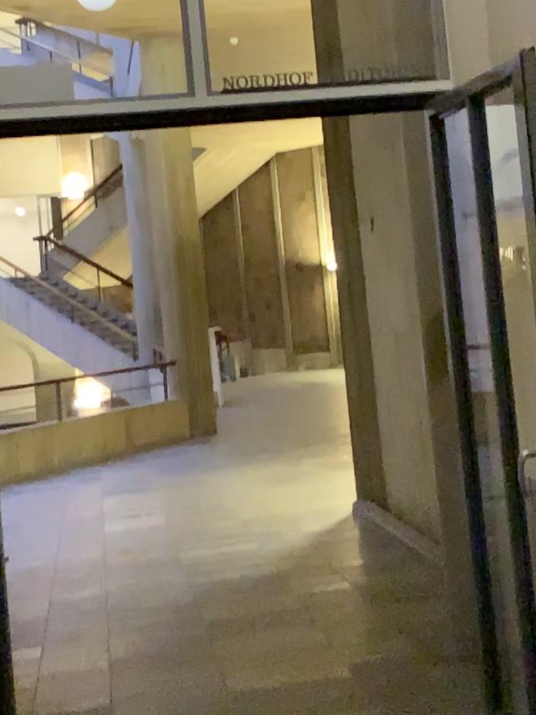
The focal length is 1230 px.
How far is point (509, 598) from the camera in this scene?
13.3 ft

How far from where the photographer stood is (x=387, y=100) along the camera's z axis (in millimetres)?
3904

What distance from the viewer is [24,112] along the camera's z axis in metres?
3.97

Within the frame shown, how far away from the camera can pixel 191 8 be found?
13.1 feet
